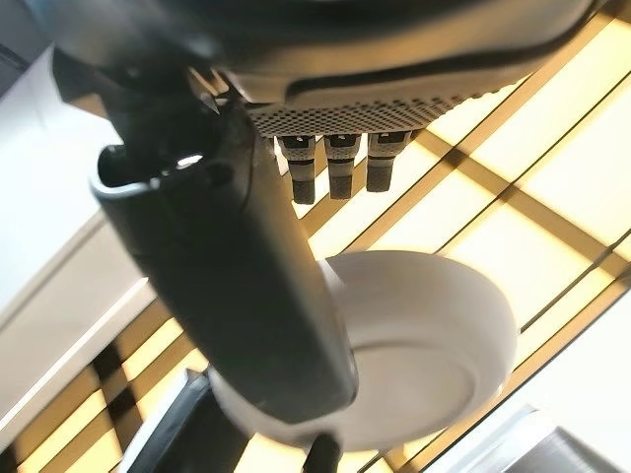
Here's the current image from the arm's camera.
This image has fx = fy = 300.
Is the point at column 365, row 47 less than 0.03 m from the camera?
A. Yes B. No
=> B. No
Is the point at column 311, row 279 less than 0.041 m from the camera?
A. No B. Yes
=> A. No
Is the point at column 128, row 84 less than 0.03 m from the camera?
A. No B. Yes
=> A. No
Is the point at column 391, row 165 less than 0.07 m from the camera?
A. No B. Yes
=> A. No
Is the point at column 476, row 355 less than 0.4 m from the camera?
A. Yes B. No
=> A. Yes
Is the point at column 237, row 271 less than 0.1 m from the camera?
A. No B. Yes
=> B. Yes
